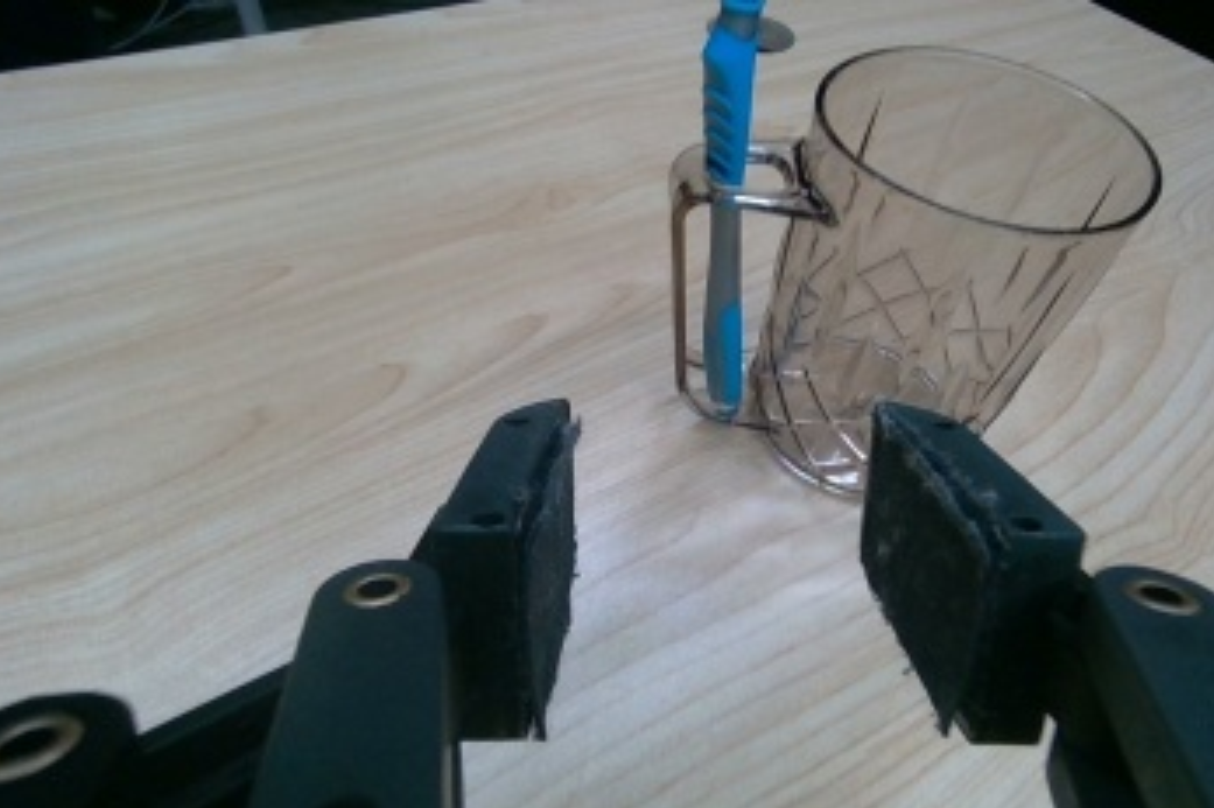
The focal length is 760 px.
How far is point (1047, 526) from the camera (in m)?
0.073
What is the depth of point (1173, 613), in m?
0.064
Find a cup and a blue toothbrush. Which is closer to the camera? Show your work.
Cup: pixel (970, 190), depth ≈ 21.8 cm
Blue toothbrush: pixel (732, 36), depth ≈ 15.1 cm
Compare the depths: 15.1 < 21.8
Closer to the camera: blue toothbrush
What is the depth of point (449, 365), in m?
0.243
